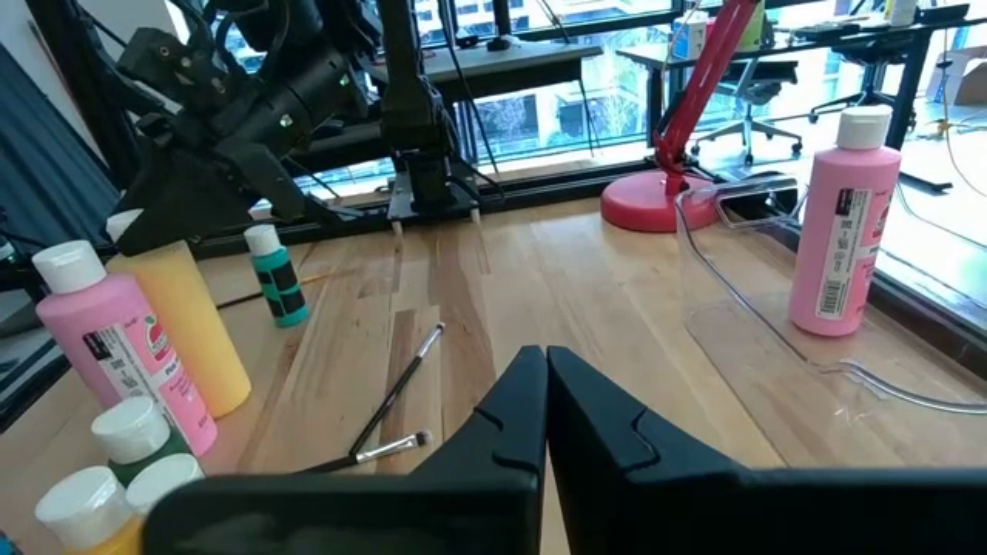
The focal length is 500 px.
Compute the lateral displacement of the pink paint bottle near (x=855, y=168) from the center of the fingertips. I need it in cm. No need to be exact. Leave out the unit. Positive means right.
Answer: +22
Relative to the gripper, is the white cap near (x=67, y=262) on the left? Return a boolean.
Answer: true
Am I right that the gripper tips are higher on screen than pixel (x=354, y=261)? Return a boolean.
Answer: false
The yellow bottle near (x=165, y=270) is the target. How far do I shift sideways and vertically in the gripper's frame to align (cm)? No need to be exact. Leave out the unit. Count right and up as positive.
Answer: -24, -6
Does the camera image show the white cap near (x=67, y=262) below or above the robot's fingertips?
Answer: above
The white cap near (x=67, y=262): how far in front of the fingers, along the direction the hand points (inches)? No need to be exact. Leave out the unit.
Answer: 7
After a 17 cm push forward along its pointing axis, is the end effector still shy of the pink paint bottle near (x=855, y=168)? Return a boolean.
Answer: true
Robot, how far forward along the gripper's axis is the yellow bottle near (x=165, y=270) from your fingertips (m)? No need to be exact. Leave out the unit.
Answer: 0.22
